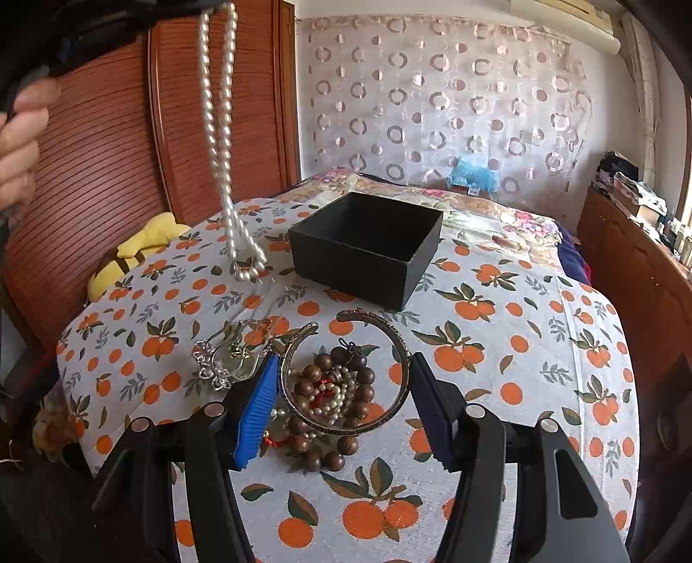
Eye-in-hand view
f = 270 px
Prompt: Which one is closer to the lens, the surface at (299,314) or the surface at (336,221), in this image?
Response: The surface at (299,314) is closer.

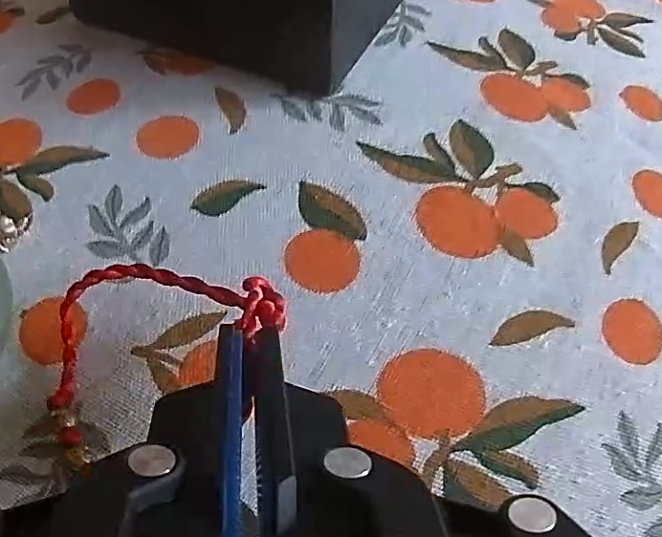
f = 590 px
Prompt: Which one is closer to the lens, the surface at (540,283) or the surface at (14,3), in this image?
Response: The surface at (540,283) is closer.

